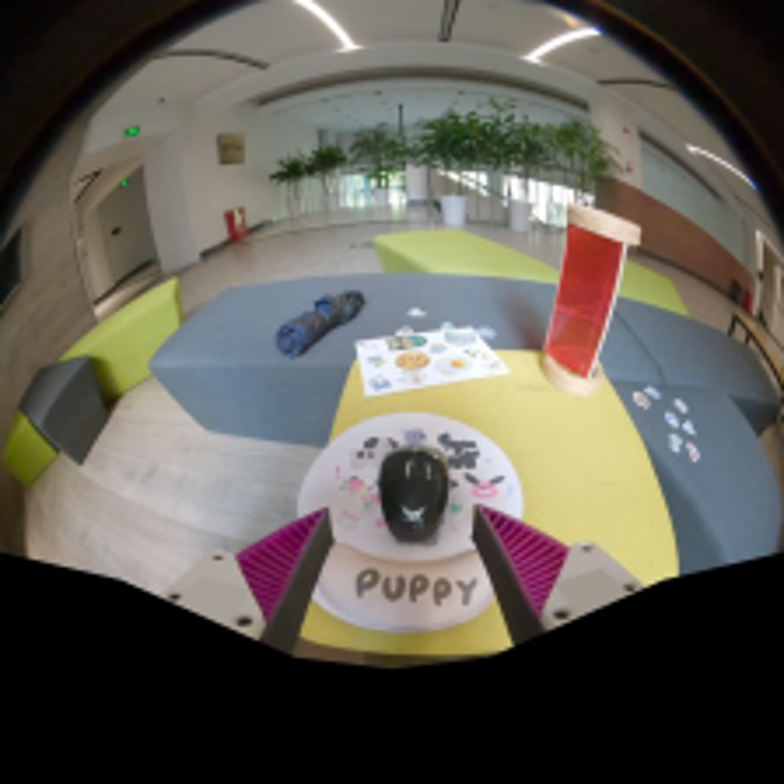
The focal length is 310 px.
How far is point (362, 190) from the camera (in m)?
5.073
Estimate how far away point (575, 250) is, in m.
0.297
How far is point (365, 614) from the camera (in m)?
0.187
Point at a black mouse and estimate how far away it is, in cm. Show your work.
Pixel: (411, 481)
Edges: (379, 493), (446, 493)
Size in pixels = 446 - 379 = 67 px
True size ≈ 5.6 cm
Depth = focal length · true size / size in pixels = 310 · 5.6 / 67 = 25.9 cm
